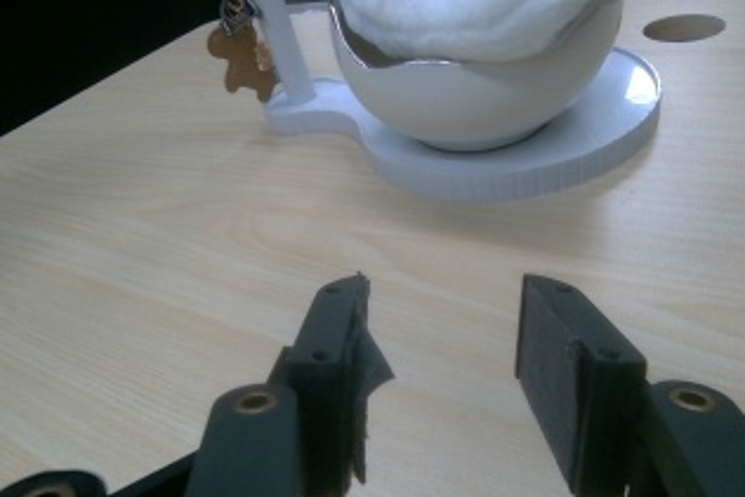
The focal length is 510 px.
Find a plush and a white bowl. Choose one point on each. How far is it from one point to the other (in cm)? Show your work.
Plush: pixel (463, 29), depth ~ 18.5 cm
White bowl: pixel (465, 107), depth ~ 21.3 cm
Difference in the image plane ~ 1.9 cm
Depth difference = 21.3 - 18.5 = 2.8 cm
Straight-line distance = sqrt(difference in the image plane**2 + depth difference**2) = sqrt(1.9**2 + 2.8**2) = 3.4 cm
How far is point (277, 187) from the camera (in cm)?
30.3
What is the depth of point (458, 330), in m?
0.195
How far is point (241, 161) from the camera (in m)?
0.337
